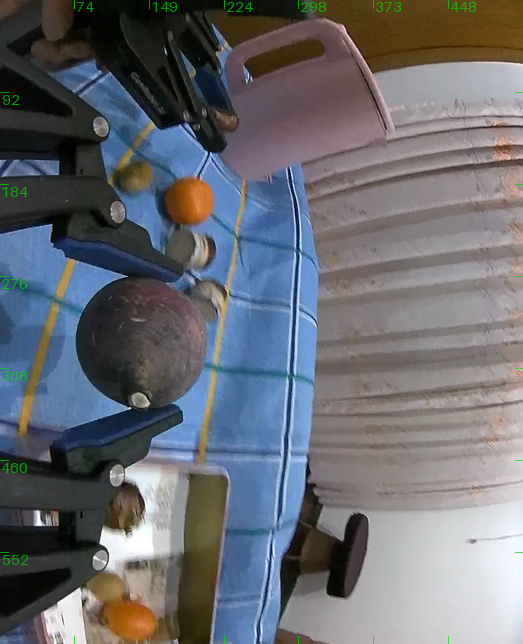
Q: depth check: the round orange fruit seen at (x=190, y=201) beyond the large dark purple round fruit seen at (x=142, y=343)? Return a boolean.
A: true
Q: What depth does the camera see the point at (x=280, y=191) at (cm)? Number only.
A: 41.5
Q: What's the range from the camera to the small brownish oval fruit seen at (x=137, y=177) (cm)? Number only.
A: 20.1
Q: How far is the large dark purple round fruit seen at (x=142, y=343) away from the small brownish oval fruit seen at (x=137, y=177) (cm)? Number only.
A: 17.5
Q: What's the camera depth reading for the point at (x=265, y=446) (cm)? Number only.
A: 26.3
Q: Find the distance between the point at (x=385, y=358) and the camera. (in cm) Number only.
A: 122.2
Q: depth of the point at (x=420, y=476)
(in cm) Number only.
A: 153.8
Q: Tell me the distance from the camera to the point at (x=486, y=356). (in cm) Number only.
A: 100.4
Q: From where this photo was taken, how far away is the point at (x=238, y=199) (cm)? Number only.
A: 36.0
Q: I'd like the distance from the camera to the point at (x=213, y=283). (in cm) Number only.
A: 25.7
